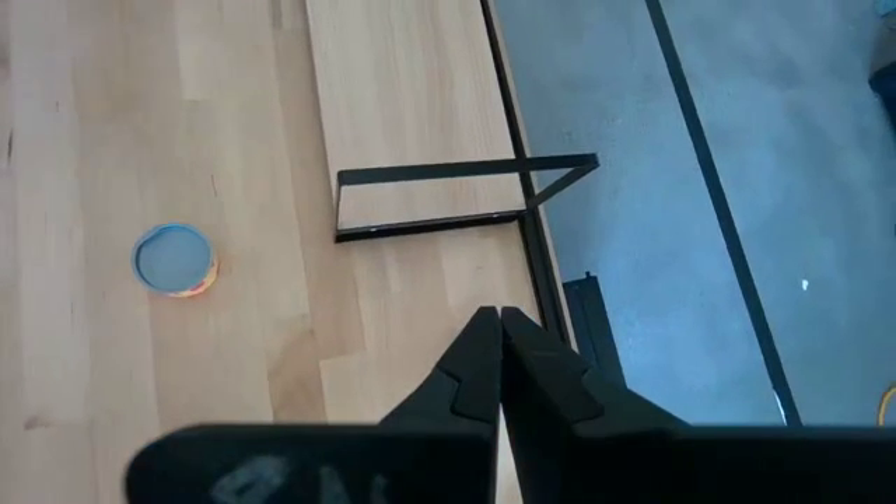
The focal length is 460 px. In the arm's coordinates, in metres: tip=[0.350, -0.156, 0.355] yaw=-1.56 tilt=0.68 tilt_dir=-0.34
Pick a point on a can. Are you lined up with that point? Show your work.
Can: pixel (172, 256)
Spot straight below the gripper: (361, 362)
Gap right in the image ~ -0.173 m
Gap up in the image ~ 0.089 m
Image right, in the arm's axes = (cos(yaw), sin(yaw)) = (cos(-1.56), sin(-1.56)) = (0.011, -1.000)
Image up, in the arm's axes = (-sin(yaw), cos(yaw)) = (1.000, 0.011)
Move = gap right * image right + gap up * image up = -0.173 * (0.011, -1.000) + 0.089 * (1.000, 0.011) = (0.087, 0.174) m
New position = tip + move = (0.350, -0.156) + (0.087, 0.174) = (0.437, 0.018) m
Distance to move = sqrt(0.087**2 + 0.174**2) = 0.195 m
Lined up (within 0.02 m)? 0.195 >= 0.02, so no
